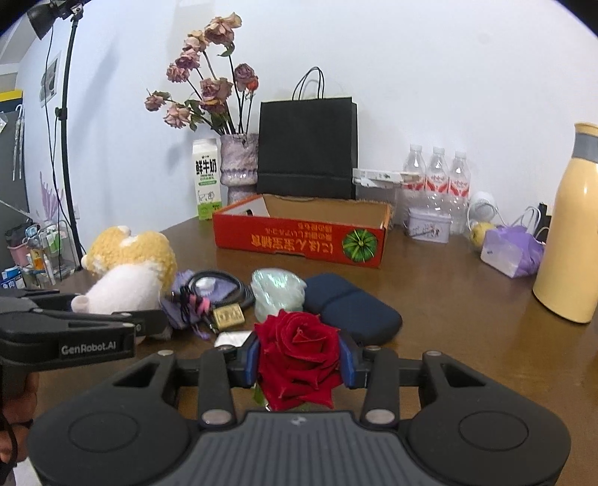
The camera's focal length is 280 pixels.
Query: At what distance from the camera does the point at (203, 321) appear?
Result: Approx. 0.306 m.
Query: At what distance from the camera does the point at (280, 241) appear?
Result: Approx. 0.493 m.
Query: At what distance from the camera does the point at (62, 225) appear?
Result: Approx. 1.281 m.
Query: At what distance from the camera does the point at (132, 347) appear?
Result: Approx. 0.128 m.
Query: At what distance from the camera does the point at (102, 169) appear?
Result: Approx. 1.048 m.
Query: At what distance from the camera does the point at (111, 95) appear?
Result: Approx. 0.876 m.
